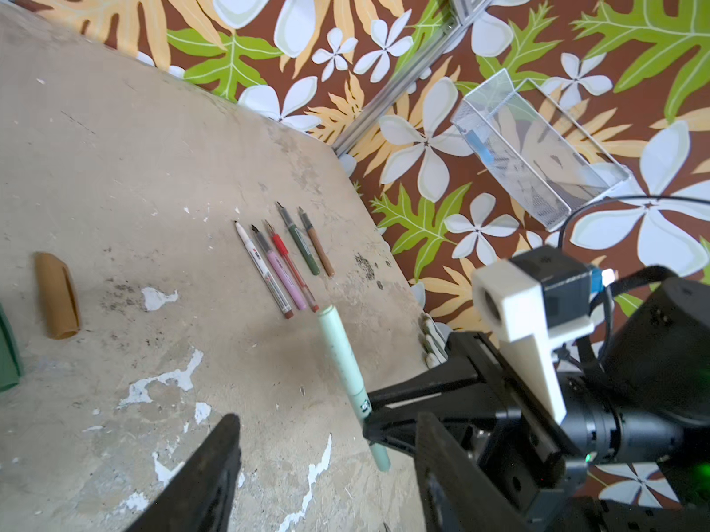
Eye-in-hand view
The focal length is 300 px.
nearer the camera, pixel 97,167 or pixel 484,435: pixel 484,435
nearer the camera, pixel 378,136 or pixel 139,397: pixel 139,397
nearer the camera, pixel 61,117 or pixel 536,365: pixel 536,365
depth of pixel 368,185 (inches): 33
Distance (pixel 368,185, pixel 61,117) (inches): 26
